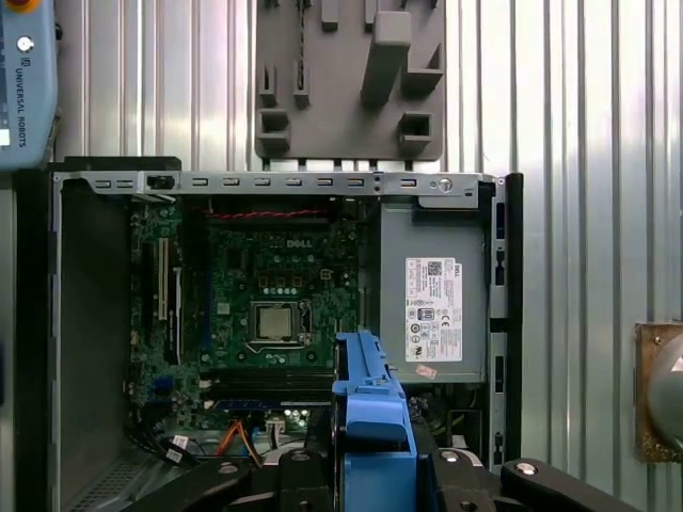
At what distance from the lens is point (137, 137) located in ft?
1.520

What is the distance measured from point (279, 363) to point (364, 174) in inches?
9.54

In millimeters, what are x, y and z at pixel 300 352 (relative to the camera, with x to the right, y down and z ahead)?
(-44, 98, 451)

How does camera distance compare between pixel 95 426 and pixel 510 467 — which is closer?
pixel 510 467

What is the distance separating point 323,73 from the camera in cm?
45.9

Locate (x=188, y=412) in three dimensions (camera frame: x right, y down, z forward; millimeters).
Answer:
(-163, 161, 446)

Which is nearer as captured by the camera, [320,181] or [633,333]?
[320,181]

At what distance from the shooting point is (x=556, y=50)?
0.477 meters

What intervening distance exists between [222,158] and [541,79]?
0.371 metres

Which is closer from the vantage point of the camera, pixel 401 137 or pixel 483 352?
pixel 483 352

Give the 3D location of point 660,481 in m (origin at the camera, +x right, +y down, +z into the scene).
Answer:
(0.364, 0.253, 0.478)

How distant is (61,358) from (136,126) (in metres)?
0.274

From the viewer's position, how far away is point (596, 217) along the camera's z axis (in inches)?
18.74

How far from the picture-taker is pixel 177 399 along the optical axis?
1.442 feet

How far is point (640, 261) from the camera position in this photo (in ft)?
1.567

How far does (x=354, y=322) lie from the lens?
1.482 ft

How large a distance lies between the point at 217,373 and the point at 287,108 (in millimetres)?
295

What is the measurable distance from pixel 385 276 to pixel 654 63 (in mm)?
436

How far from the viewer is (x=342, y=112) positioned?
46.1 centimetres

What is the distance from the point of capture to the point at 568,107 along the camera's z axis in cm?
47.6

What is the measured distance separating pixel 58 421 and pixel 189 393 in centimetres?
15.5

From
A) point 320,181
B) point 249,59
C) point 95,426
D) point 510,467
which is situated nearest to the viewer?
point 510,467

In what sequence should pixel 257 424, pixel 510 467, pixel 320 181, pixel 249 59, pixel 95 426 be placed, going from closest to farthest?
pixel 510 467 → pixel 320 181 → pixel 95 426 → pixel 257 424 → pixel 249 59
